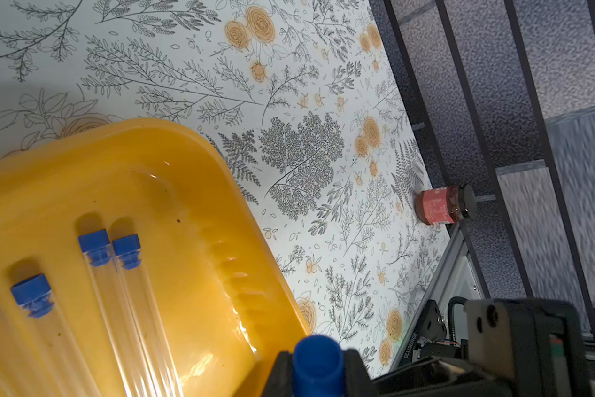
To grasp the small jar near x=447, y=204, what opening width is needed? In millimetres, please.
54 millimetres
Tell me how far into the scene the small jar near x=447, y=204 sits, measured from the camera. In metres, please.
0.50 metres
